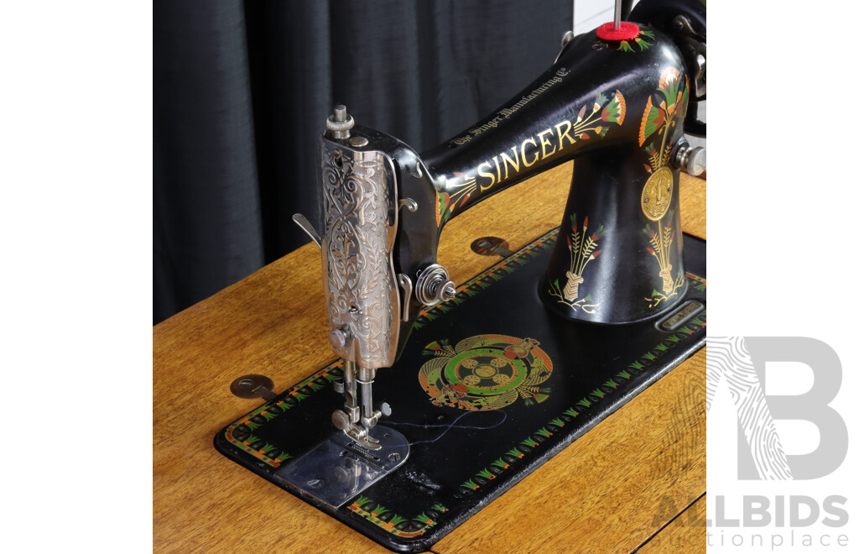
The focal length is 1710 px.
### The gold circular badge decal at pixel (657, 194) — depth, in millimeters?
about 1103 mm

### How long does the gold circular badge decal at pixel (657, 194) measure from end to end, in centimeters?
about 3.5 cm

